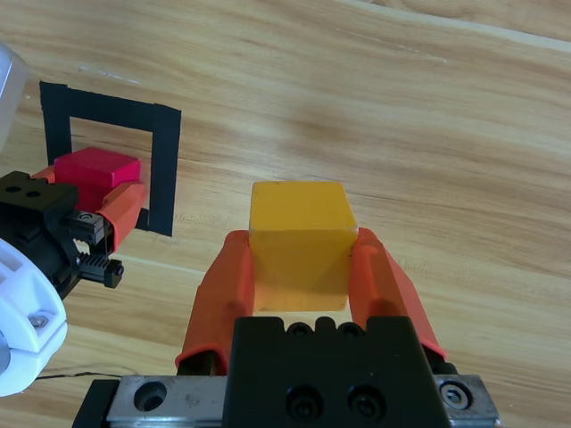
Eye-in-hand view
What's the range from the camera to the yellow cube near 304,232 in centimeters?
12.7
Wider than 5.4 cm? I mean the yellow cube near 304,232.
No.
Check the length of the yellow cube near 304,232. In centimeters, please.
5.5
